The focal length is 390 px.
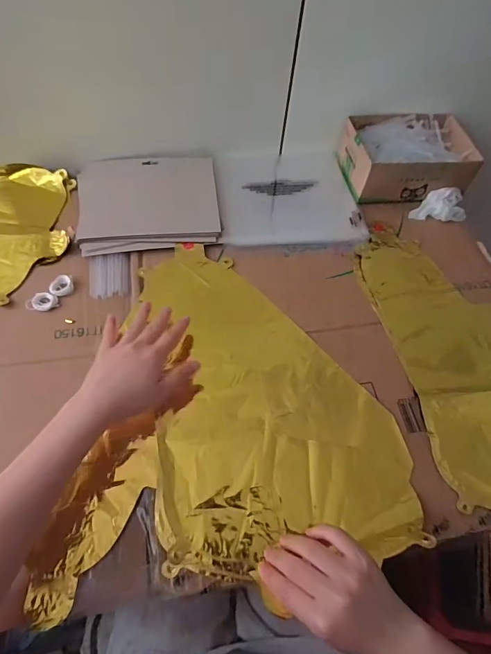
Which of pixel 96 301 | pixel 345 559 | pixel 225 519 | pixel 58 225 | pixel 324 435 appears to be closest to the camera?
pixel 345 559

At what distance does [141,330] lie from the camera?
1.416 ft

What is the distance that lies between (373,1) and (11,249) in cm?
58.3

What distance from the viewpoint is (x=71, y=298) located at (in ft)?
1.609

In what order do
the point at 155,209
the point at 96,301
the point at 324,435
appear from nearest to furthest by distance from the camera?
1. the point at 324,435
2. the point at 96,301
3. the point at 155,209

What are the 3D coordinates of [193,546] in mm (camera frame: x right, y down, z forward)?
(-50, 211, 372)

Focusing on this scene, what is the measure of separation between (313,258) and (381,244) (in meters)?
0.113

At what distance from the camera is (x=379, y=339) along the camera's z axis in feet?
1.593

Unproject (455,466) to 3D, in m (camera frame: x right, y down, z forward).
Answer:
(0.228, 0.152, 0.422)

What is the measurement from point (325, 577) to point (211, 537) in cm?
11.3

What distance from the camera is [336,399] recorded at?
1.469 feet

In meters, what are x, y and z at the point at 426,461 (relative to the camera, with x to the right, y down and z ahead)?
(0.196, 0.145, 0.420)

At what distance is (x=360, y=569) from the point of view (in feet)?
1.071

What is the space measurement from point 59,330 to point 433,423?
45.0 centimetres

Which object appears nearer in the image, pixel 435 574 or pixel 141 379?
pixel 141 379

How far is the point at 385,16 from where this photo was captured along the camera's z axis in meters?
0.526

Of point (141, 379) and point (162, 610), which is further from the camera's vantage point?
point (162, 610)

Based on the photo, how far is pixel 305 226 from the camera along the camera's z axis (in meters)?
0.709

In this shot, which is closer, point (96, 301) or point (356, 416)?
point (356, 416)

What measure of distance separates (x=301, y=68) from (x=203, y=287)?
364 mm

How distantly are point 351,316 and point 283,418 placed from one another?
0.541 feet

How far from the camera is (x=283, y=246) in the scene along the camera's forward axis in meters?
0.555

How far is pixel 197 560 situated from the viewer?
36.7 cm
